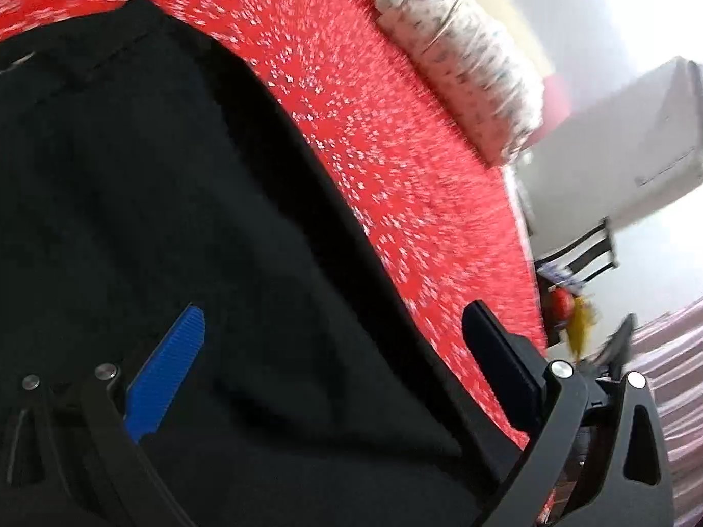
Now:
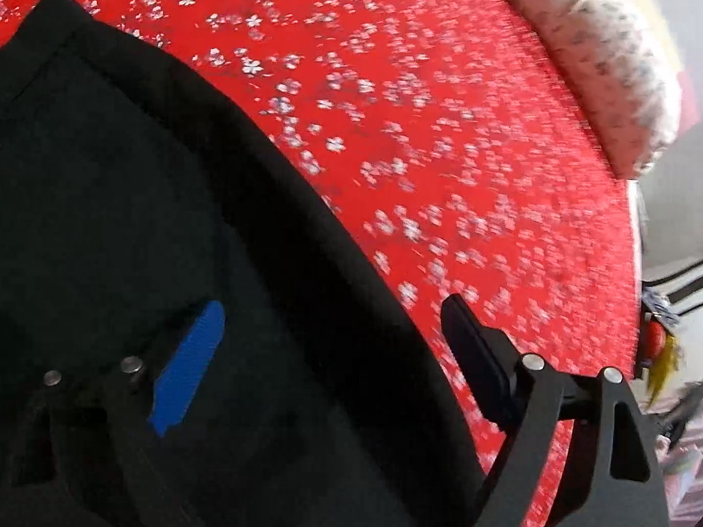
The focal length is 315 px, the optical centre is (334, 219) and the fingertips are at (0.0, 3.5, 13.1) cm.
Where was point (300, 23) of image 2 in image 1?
[254, 44]
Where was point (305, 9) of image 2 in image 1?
[256, 36]
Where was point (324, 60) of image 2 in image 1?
[268, 63]
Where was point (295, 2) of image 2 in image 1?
[250, 32]
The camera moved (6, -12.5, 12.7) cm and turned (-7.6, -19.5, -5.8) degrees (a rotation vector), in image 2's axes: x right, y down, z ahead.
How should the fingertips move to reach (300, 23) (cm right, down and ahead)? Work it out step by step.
Same point in image 1: (254, 44)
Lens distortion: too large to triangulate
Depth ≈ 17.9 cm
Right of the camera ≈ -2.3 cm
Down from the camera ≈ -13.0 cm
Offset = (right, down, depth) − fingertips = (-2.3, -13.0, 17.9) − (0.0, 3.5, 13.1) = (-2.3, -16.5, 4.8) cm
Is that point where the fingertips would close? no
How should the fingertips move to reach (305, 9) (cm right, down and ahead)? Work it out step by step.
Same point in image 1: (256, 36)
Lens distortion: too large to triangulate
Depth ≈ 18.6 cm
Right of the camera ≈ -2.0 cm
Down from the camera ≈ -14.8 cm
Offset = (right, down, depth) − fingertips = (-2.0, -14.8, 18.6) − (0.0, 3.5, 13.1) = (-2.0, -18.3, 5.5) cm
Is that point where the fingertips would close? no
